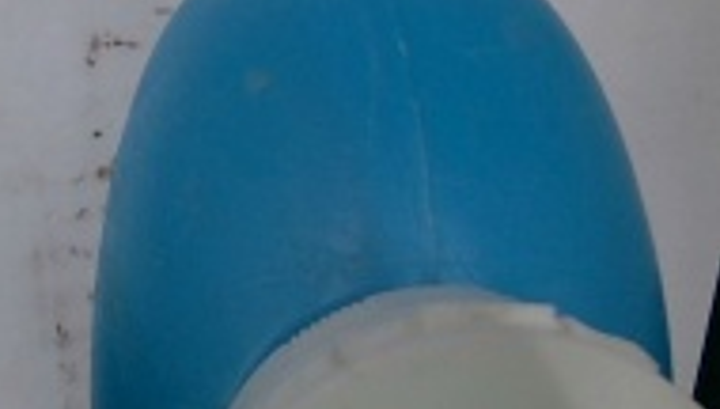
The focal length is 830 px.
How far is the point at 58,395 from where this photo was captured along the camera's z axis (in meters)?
0.221

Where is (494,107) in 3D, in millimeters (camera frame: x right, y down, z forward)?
(11, -8, 71)

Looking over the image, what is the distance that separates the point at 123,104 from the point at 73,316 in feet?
0.199

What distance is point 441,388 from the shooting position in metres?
0.044

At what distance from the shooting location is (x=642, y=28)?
0.246 meters

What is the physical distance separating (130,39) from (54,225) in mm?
55

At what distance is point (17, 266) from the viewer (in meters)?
0.218

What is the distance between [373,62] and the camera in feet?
0.233

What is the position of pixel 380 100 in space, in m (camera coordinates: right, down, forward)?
(0.001, -0.008, 0.069)

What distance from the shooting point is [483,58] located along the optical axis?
0.243 ft

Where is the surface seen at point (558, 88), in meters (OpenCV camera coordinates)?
(0.017, -0.010, 0.076)

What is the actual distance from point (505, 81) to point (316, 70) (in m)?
0.016

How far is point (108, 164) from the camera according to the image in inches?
8.73

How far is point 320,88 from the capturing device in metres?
0.069

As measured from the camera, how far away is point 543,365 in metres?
0.046
